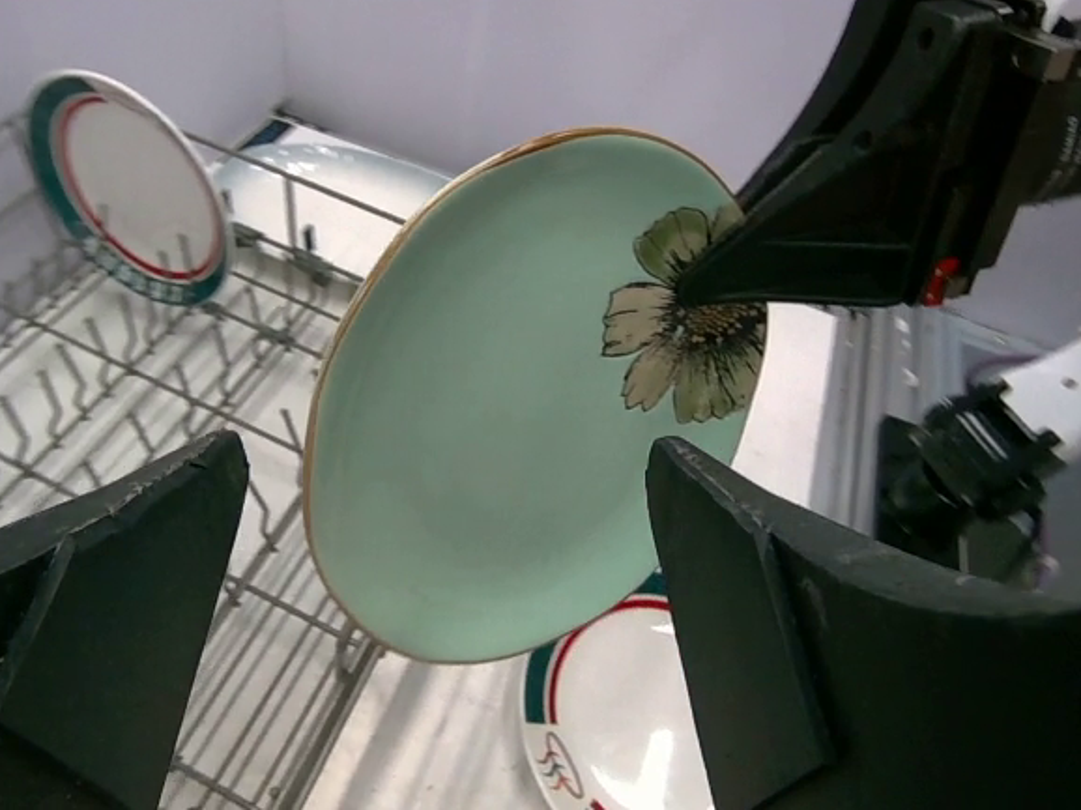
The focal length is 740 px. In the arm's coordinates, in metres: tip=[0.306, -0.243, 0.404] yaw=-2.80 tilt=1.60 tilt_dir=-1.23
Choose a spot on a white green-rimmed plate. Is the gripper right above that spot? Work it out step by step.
White green-rimmed plate: pixel (605, 715)
Where the gripper would land: below the image
Gap right in the image ≈ 0.143 m
Gap up in the image ≈ 0.061 m
Image right, in the arm's axes = (cos(yaw), sin(yaw)) = (cos(-2.80), sin(-2.80)) = (-0.942, -0.335)
Image up, in the arm's axes = (-sin(yaw), cos(yaw)) = (0.335, -0.942)
Move = gap right * image right + gap up * image up = 0.143 * (-0.942, -0.335) + 0.061 * (0.335, -0.942) = (-0.114, -0.105) m
Target = tip + move = (0.306, -0.243) + (-0.114, -0.105) = (0.192, -0.348) m
Length of the move = sqrt((-0.114)^2 + (-0.105)^2) = 0.155 m
Lined up (within 0.02 m)? 0.155 >= 0.02, so no
